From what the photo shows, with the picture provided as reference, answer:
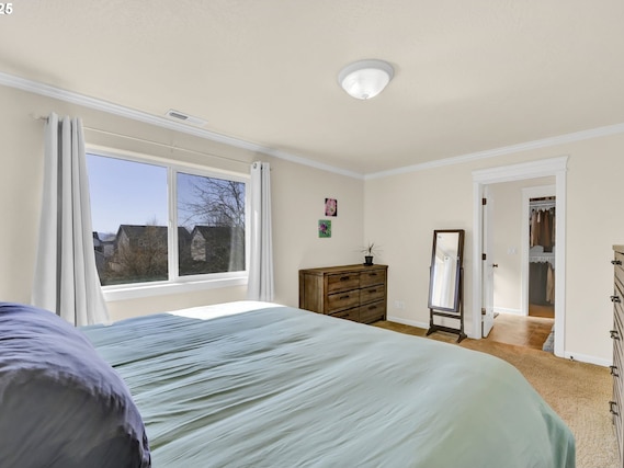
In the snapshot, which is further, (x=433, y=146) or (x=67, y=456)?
(x=433, y=146)

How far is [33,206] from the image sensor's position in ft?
7.02

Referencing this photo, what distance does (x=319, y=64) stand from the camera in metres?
1.86

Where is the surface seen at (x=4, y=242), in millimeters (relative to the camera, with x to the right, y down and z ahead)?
(-2078, 58, 2037)

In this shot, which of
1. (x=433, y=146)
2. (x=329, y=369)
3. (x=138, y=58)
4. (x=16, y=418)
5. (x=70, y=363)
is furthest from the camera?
(x=433, y=146)

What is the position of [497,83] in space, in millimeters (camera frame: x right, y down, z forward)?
(1293, -1048, 2073)

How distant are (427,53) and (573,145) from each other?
2430mm

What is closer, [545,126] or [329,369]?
[329,369]

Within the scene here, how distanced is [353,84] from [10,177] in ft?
7.89

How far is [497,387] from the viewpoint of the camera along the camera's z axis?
1.07 meters

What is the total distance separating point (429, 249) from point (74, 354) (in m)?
4.16

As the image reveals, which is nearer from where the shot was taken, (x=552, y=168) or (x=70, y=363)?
(x=70, y=363)

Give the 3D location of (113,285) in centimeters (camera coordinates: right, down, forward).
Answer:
(-168, 44, 254)

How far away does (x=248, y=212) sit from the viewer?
350 cm

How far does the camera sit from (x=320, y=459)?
2.29ft

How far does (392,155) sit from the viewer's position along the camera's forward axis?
12.5ft

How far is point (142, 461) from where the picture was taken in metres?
0.52

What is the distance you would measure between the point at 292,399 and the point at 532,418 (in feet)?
2.65

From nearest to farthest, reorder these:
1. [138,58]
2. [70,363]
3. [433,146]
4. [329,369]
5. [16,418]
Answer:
[16,418]
[70,363]
[329,369]
[138,58]
[433,146]

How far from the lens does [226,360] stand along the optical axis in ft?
4.09

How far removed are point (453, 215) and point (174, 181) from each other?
11.1ft

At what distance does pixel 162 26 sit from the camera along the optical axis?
1.54m

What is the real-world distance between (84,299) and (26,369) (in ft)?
6.92
